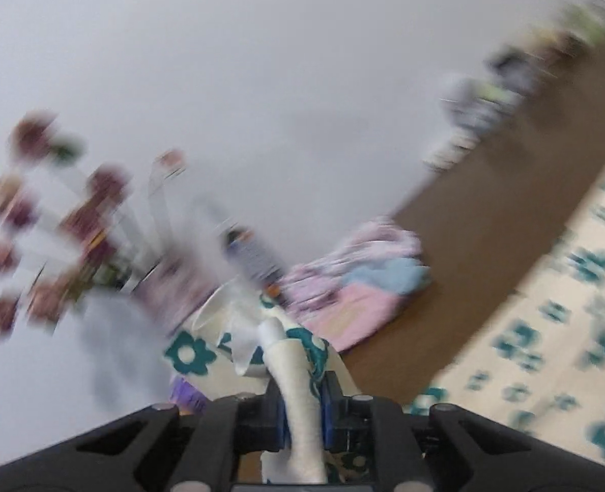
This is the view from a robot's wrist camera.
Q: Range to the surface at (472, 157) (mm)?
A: 613 mm
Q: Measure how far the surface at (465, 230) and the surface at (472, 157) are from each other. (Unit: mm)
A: 272 mm
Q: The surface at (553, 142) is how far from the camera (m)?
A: 0.396 m
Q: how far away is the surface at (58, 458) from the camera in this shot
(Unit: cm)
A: 5.5 cm
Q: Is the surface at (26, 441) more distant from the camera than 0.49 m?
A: Yes
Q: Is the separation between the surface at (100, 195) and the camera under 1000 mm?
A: Yes
